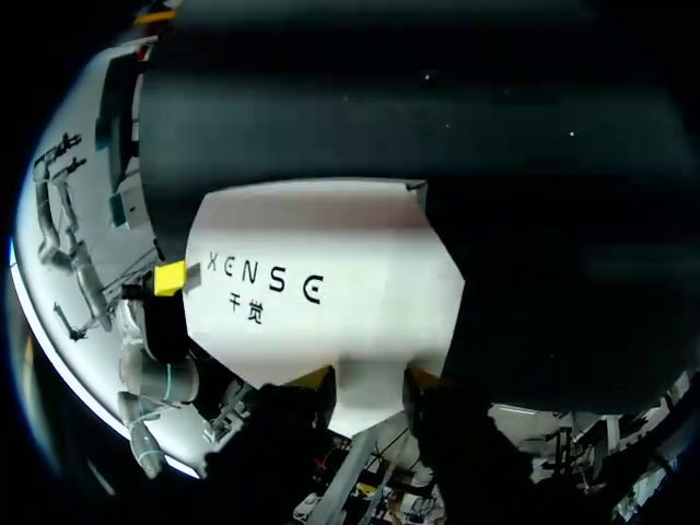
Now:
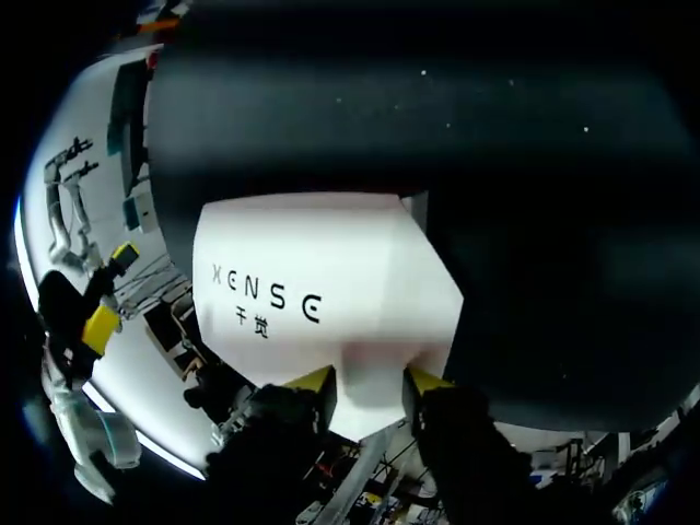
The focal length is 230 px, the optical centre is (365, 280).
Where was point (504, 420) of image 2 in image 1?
[496, 402]
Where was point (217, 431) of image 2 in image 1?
[208, 428]
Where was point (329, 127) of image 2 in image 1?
[335, 123]
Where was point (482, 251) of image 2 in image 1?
[479, 244]
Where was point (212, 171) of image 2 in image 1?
[209, 163]
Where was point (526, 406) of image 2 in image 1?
[518, 391]
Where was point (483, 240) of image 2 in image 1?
[480, 233]
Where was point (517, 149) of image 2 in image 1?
[514, 152]
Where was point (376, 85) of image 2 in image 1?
[383, 85]
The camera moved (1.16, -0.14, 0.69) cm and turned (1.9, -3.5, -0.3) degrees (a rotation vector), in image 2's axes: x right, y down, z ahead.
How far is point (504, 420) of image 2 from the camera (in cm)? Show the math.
Same point in image 1: (496, 402)
Lens distortion: too large to triangulate
Estimated depth ≈ 17.9 cm
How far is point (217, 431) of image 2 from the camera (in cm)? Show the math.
Same point in image 1: (208, 428)
Lens distortion: too large to triangulate
Estimated depth ≈ 220.3 cm
